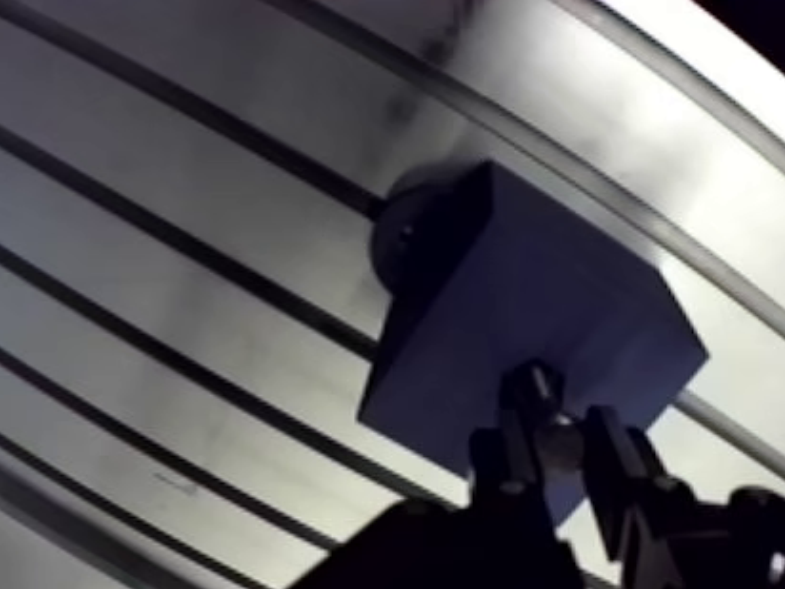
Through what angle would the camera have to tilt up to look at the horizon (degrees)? 66
